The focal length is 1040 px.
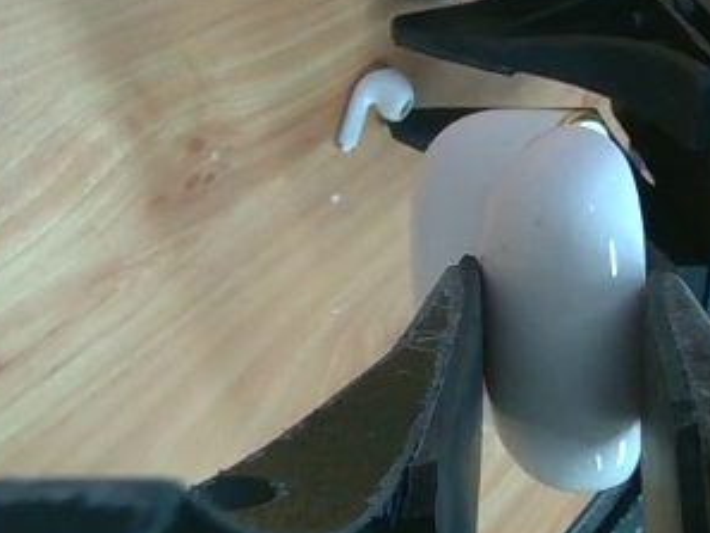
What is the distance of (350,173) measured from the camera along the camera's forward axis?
0.356 meters

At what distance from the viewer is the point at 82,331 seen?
0.304m

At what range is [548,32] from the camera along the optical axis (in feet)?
1.051

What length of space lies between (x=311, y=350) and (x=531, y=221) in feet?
0.778

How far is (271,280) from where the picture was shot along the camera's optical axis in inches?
13.55

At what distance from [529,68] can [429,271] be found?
15.3 centimetres

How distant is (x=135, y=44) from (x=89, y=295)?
2.72 inches

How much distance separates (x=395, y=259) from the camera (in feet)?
1.251

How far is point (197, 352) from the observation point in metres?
0.332

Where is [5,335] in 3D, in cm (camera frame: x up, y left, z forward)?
(-1.7, 8.6, 29.0)

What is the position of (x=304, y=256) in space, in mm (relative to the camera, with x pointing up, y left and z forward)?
(4, 15, 351)

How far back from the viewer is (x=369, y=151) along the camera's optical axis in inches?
14.13

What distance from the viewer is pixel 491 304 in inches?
5.42

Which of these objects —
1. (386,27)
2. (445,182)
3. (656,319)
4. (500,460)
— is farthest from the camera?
(500,460)

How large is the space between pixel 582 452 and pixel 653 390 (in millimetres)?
22

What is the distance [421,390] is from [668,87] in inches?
7.80

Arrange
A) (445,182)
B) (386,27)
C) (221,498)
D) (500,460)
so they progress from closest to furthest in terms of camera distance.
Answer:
(221,498)
(445,182)
(386,27)
(500,460)

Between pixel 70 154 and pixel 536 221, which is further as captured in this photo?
pixel 70 154

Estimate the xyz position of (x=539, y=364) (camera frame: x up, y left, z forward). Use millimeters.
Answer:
(-13, -24, 135)

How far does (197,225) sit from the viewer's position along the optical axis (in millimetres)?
320

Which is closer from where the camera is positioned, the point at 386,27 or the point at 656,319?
the point at 656,319

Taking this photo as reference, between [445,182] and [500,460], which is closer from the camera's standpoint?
[445,182]

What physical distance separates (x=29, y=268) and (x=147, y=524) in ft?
0.865
